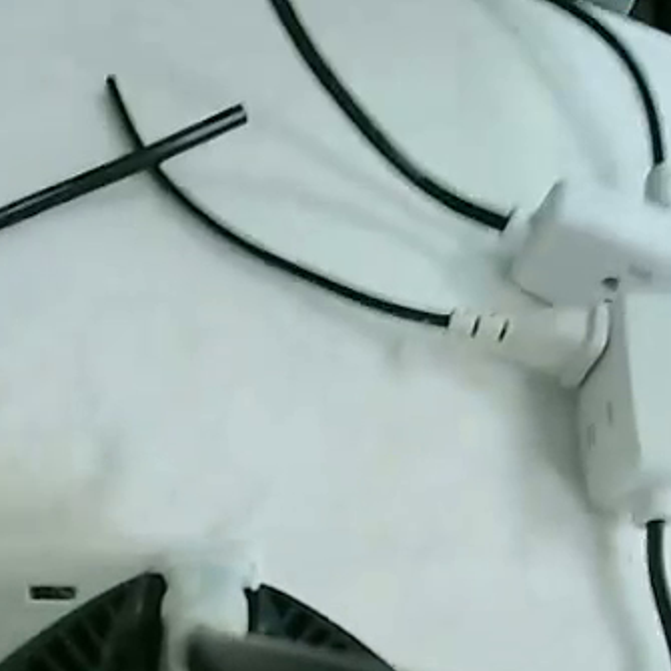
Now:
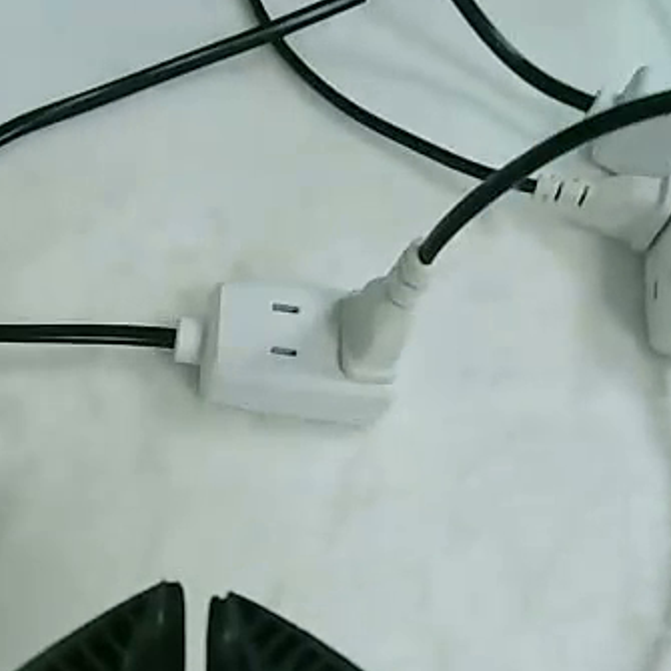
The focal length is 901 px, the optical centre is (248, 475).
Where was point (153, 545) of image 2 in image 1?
out of view
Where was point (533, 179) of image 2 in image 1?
[446, 314]
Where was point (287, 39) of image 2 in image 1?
[164, 165]
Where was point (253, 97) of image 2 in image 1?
[126, 230]
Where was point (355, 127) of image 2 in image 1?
[243, 261]
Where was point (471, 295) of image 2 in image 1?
[382, 451]
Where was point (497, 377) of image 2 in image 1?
[416, 550]
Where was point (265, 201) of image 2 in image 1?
[139, 355]
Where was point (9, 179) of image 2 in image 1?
out of view
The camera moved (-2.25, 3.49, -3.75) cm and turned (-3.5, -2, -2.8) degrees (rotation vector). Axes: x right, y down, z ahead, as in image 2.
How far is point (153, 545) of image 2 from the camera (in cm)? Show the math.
In image 1: out of view, so can't triangulate
Depth ≈ 21.4 cm
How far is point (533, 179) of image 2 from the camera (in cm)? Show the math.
In image 1: (446, 314)
Lens distortion: small
With the camera's turn undone = (446, 314) rotated by (3.5, 2, 2.8) degrees = (491, 266)
Parallax in y = 266 − 179 = 87 px
Pixels from centre = 266 − 475 = -209 px
Depth = (focal length × move down − pixels from centre × move ahead) ÷ parallax = (901 × 3.49 − (-209) × (-3.75)) ÷ 87 = (3144.49 − 783.75) ÷ 87 = 2360.74 ÷ 87 = 27.1 cm
